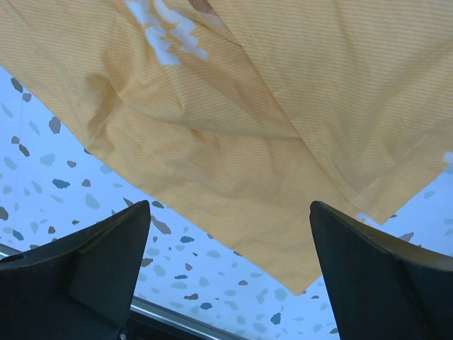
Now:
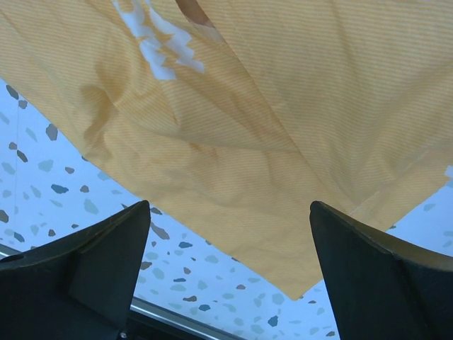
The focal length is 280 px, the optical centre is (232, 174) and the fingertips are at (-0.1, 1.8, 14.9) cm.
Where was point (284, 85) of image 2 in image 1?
[286, 70]
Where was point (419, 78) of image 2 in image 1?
[415, 60]
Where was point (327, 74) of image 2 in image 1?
[326, 60]
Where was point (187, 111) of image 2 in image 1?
[191, 96]
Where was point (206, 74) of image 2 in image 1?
[209, 62]
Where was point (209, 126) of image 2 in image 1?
[212, 111]
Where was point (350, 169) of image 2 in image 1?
[351, 155]
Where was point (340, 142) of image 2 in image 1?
[340, 127]
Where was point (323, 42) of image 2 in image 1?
[322, 28]
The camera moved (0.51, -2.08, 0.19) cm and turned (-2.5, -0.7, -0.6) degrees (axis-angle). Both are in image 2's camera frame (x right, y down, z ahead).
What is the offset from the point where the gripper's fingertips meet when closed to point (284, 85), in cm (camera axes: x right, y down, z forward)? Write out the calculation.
Same point in image 1: (286, 70)
Lens distortion: small
Corrected for the turn = (286, 70) rotated by (2.5, 0.7, 0.6) degrees = (292, 56)
Disparity in y = 56 - 85 = -29 px
Pixels from centre = 56 - 174 = -118 px
Depth = (focal length * move down - pixels from centre * move ahead) / disparity = (280 * (-2.08) - (-118) * 0.19) / (-29) = (-582.4 - (-22.42)) / (-29) = -559.98 / (-29) = 19.3 cm
Right of the camera = (x - centre x) * depth / focal length = (284 - 232) * 19.3 / 280 = 3.6 cm
Down from the camera = (y - centre y) * depth / focal length = (85 - 174) * 19.3 / 280 = -6.1 cm
Offset = (right, down, depth) - fingertips = (3.6, -6.1, 19.3) - (-0.1, 1.8, 14.9) = (3.7, -7.9, 4.4) cm
Between the fingers? no
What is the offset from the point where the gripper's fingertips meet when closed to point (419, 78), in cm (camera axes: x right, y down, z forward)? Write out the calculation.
Same point in image 1: (415, 60)
Lens distortion: small
Corrected for the turn = (415, 60) rotated by (2.5, 0.7, 0.6) degrees = (425, 46)
Disparity in y = 46 - 78 = -32 px
Pixels from centre = 46 - 174 = -128 px
Depth = (focal length * move down - pixels from centre * move ahead) / disparity = (280 * (-2.08) - (-128) * 0.19) / (-32) = (-582.4 - (-24.32)) / (-32) = -558.08 / (-32) = 17.4 cm
Right of the camera ≈ 11.8 cm
Down from the camera ≈ -6.1 cm
Offset = (right, down, depth) - fingertips = (11.8, -6.1, 17.4) - (-0.1, 1.8, 14.9) = (11.9, -7.9, 2.5) cm
Between the fingers? no
